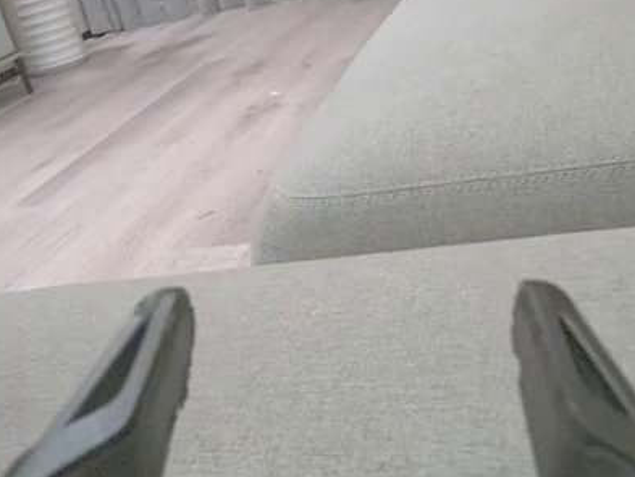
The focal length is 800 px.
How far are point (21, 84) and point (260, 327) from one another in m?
3.253

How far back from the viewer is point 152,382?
0.092 m

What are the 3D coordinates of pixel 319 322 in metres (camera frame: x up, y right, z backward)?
(-0.038, 0.001, -0.355)

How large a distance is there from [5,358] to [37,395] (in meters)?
0.058

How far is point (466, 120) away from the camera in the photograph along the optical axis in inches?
24.57

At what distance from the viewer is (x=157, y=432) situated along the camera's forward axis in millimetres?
91

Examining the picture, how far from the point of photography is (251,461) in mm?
272

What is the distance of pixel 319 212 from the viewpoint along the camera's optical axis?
623mm

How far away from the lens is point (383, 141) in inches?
25.14

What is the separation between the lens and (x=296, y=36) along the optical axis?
9.635ft

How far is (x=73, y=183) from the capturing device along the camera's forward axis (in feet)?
6.404

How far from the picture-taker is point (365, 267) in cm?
41.0

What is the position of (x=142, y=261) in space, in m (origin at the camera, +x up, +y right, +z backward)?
(-0.041, -0.310, -1.429)

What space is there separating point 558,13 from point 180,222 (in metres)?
0.931

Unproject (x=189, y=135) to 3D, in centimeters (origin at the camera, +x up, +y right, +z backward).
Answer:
(26.8, -33.1, -208.3)
